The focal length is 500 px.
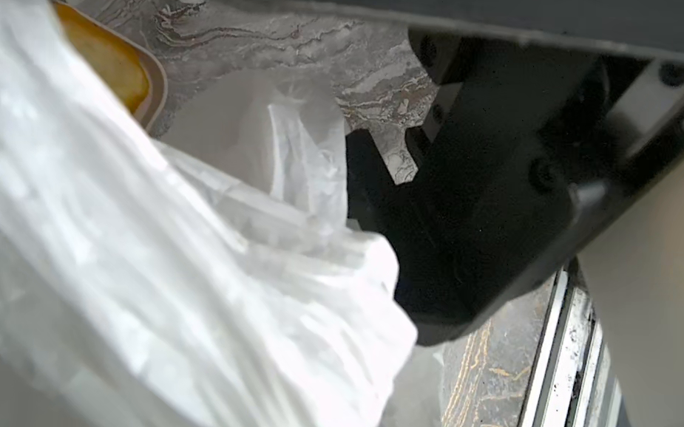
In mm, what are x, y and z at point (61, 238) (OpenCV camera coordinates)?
(-32, 3, 58)

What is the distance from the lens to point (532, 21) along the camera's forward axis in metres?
0.06

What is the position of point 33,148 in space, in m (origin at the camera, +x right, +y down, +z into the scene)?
(-0.035, -0.007, 0.057)

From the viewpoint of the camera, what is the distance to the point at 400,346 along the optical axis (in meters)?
0.09

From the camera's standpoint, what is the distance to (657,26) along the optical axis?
0.06 metres

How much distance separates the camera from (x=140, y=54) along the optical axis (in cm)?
39.1

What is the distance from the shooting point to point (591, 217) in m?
0.10

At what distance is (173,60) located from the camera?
16.07 inches

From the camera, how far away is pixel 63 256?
0.190ft

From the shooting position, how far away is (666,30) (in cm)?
6.4

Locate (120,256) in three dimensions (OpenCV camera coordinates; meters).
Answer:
(-0.027, 0.005, 0.061)

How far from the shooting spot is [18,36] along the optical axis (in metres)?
0.06
